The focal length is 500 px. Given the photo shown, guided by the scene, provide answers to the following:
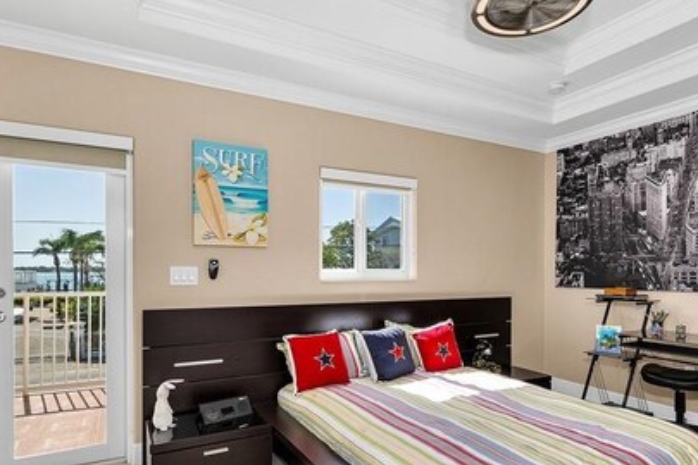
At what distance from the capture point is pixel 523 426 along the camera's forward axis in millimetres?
2456

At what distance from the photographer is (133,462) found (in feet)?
10.4

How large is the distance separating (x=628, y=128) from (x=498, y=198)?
125 cm

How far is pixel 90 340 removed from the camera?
10.8ft

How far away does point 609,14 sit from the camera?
11.0 feet

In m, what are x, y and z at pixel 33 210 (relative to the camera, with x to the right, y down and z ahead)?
(-1.90, -0.12, 3.11)

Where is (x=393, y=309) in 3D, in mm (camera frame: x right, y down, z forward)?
(375, 640, 4054)

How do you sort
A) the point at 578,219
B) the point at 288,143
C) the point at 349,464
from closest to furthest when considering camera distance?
the point at 349,464, the point at 288,143, the point at 578,219

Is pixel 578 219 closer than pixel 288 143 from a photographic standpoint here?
No

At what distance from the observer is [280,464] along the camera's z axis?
311 cm

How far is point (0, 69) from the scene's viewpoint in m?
3.07

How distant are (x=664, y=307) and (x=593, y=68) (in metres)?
2.04

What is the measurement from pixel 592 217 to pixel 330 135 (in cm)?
259

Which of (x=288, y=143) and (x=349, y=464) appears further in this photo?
(x=288, y=143)

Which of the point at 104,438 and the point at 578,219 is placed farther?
the point at 578,219

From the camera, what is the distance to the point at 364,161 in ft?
13.7

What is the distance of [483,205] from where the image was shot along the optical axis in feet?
15.7

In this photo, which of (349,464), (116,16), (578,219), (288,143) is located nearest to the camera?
(349,464)

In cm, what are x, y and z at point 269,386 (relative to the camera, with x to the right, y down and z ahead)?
(-56, 111, 350)

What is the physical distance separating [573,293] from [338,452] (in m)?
3.26

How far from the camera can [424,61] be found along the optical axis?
3786 mm

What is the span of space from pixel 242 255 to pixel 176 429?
125 cm

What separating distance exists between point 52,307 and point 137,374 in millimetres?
669
